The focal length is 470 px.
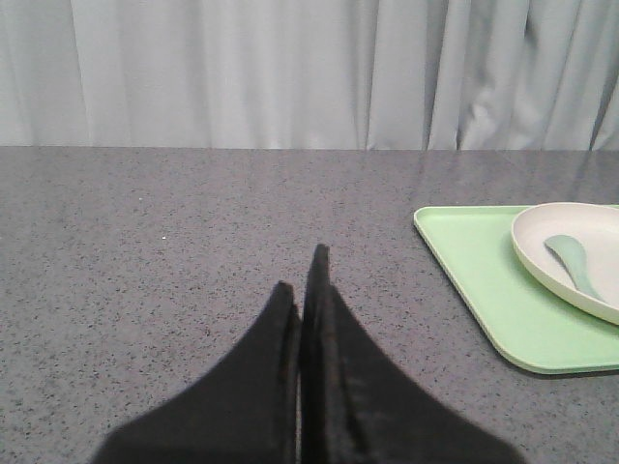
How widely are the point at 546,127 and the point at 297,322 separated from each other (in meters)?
0.858

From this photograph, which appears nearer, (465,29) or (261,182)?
(261,182)

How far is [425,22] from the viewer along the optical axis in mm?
722

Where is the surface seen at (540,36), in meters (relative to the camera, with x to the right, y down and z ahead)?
(0.368, -0.279, 0.766)

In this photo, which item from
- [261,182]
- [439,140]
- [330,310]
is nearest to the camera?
[330,310]

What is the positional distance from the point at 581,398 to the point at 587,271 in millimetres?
187

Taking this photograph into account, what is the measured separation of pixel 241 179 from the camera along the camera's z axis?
674 millimetres

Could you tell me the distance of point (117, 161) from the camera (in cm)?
70.4

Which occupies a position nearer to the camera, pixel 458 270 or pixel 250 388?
pixel 250 388

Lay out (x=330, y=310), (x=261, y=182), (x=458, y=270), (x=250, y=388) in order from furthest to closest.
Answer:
(x=261, y=182) > (x=458, y=270) > (x=330, y=310) > (x=250, y=388)

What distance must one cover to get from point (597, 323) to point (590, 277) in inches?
2.95

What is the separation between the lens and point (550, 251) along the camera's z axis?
0.525 metres

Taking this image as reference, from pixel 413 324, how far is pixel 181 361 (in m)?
0.197

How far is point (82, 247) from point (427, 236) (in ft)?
1.216

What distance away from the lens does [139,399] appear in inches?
13.15

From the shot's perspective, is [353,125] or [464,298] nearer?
[464,298]

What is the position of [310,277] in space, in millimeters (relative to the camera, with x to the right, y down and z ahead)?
(0, 19, 131)

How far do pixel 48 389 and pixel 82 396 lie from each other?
0.027 m

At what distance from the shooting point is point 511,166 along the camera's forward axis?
2.546ft

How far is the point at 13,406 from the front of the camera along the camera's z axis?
0.324m

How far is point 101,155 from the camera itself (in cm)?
72.3

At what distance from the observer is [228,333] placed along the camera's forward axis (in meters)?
0.395

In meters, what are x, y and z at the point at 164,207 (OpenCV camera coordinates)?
(-0.179, -0.004, 0.585)
